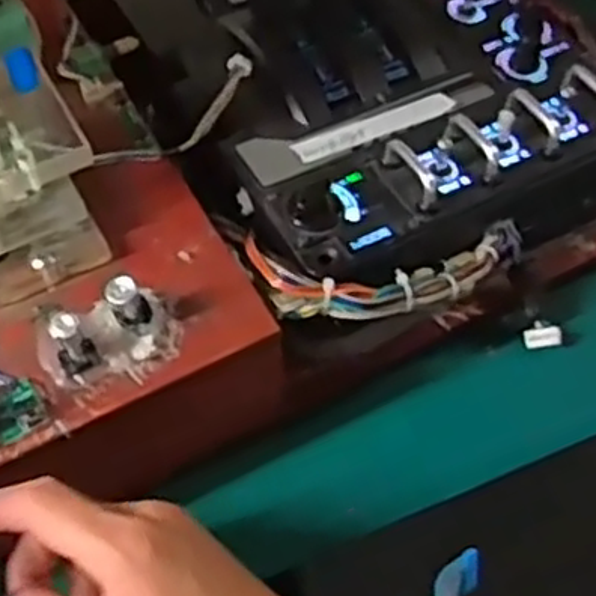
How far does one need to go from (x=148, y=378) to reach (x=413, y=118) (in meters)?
0.177

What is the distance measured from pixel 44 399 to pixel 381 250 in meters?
0.144

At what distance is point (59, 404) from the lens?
32.6cm

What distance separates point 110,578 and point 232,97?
23.1 cm

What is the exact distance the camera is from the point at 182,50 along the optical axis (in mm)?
447

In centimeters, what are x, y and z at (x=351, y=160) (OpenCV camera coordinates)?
(2.3, -6.0, 39.6)

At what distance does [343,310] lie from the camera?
363 mm

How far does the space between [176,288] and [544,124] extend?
0.567 ft

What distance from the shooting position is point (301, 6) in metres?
0.436

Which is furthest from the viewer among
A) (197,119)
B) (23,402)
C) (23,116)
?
(197,119)

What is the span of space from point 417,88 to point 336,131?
47mm

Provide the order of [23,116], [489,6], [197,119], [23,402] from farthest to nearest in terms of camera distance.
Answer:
[489,6] → [197,119] → [23,116] → [23,402]

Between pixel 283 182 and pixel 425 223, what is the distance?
6.2 cm

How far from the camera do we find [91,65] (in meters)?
0.418

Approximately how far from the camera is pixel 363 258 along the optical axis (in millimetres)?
368

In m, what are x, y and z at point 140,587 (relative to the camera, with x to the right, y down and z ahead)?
(-0.048, 0.089, 0.275)

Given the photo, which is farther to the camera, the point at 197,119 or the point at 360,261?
the point at 197,119

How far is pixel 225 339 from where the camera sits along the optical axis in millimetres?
341

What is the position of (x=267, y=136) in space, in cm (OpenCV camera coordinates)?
(-1.4, -7.3, 41.1)

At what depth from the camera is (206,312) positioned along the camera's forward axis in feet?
1.136

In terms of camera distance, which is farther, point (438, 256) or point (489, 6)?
point (489, 6)

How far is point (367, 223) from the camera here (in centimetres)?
37.7

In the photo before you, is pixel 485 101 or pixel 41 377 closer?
pixel 41 377
